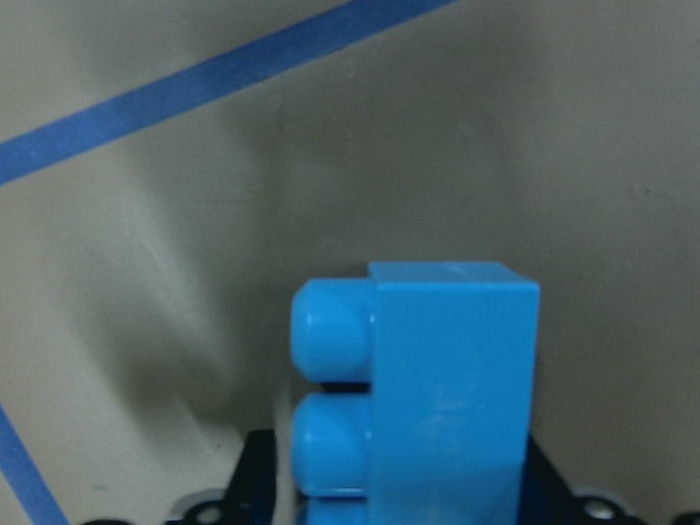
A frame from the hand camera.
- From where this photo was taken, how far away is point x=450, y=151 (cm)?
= 14.7
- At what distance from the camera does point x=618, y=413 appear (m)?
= 0.165
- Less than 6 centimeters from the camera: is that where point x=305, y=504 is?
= No
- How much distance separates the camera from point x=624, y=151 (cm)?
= 15.1
